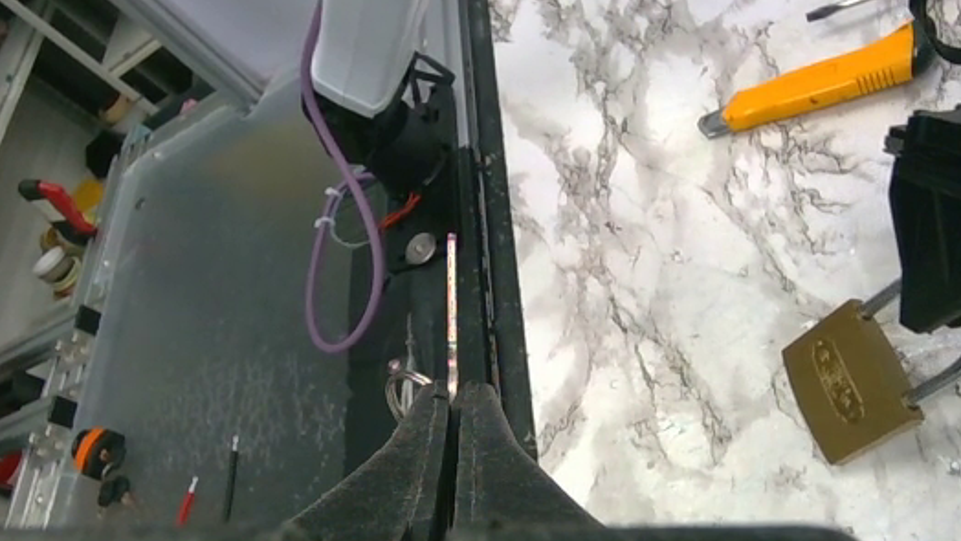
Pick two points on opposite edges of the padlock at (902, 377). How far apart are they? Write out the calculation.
Real size: about 6.2 cm
Edges: (864, 303), (924, 419)
Size in pixels = sqrt((924 - 864)^2 + (419 - 303)^2) = 131 px
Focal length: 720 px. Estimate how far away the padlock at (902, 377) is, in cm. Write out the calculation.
Distance from the camera = focal length * real size / size in pixels = 720 * 6.2 / 131 = 34.1 cm
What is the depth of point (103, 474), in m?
0.67
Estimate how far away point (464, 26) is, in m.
0.71
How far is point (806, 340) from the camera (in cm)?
37.6
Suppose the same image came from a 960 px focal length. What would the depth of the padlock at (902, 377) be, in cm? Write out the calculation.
Distance from the camera = focal length * real size / size in pixels = 960 * 6.2 / 131 = 45.4 cm
